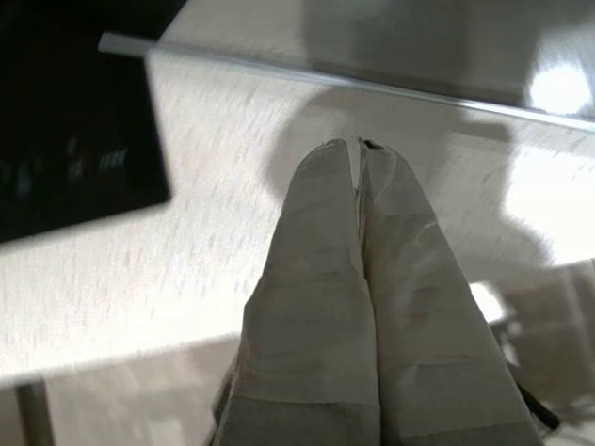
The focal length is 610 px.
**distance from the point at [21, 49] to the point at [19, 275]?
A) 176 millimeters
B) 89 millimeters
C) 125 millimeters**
A) 176 millimeters

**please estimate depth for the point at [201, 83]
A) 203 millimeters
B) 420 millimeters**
B) 420 millimeters

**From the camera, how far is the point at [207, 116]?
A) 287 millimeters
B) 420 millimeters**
B) 420 millimeters

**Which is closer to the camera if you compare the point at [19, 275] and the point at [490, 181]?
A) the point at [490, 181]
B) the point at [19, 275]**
A) the point at [490, 181]

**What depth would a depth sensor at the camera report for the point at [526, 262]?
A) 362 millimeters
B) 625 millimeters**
A) 362 millimeters

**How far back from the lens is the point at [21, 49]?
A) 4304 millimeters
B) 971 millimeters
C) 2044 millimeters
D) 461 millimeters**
D) 461 millimeters

